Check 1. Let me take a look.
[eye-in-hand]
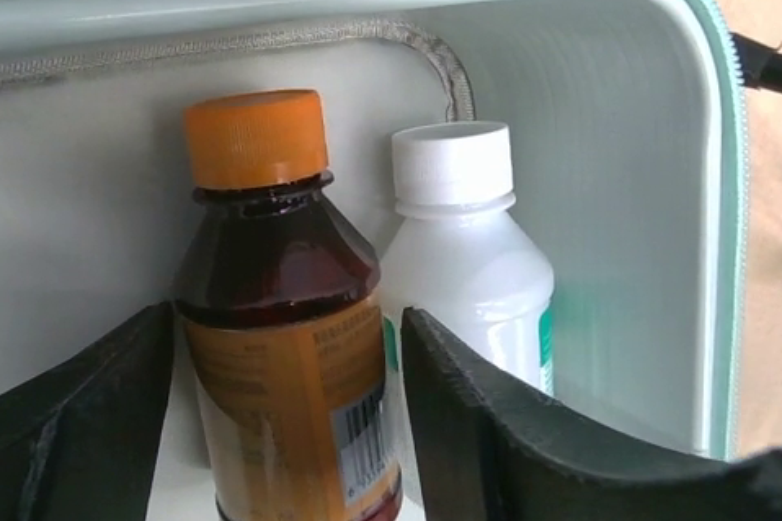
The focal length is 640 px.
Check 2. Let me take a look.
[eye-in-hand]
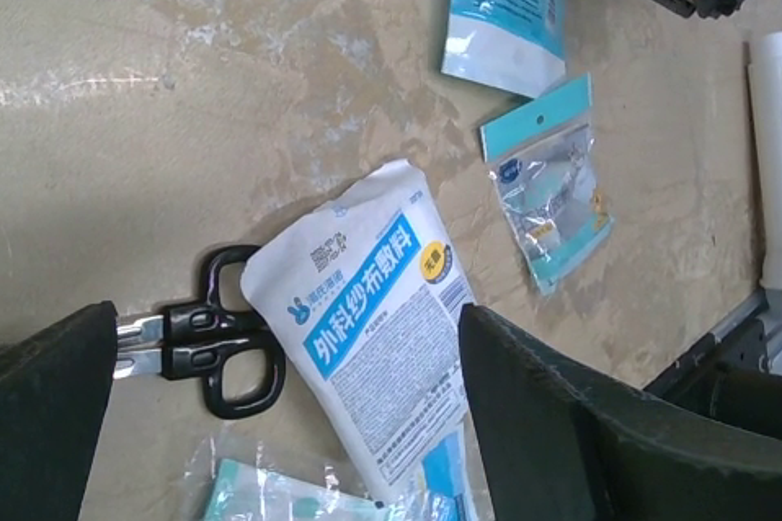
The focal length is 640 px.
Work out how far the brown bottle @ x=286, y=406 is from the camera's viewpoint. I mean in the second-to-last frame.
0.125m

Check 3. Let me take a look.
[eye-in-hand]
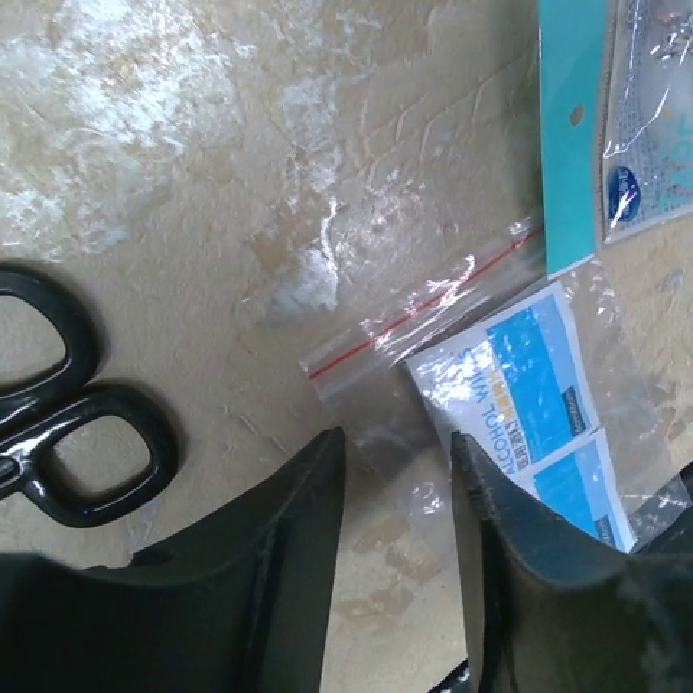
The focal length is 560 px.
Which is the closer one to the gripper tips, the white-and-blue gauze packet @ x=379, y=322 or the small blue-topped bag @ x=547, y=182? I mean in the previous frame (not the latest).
the white-and-blue gauze packet

